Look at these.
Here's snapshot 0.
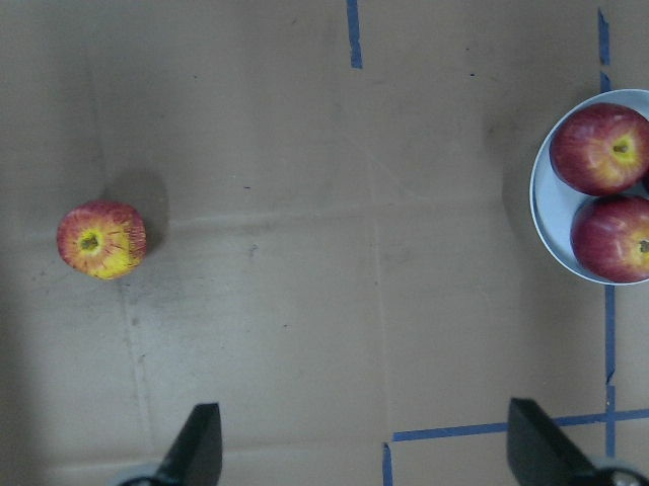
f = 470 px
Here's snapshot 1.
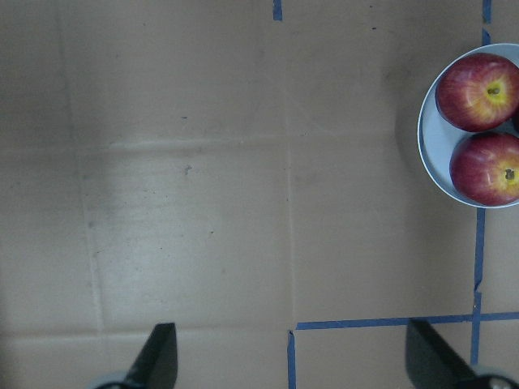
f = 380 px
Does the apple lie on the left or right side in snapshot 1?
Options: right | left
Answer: right
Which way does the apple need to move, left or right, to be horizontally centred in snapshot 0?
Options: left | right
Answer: right
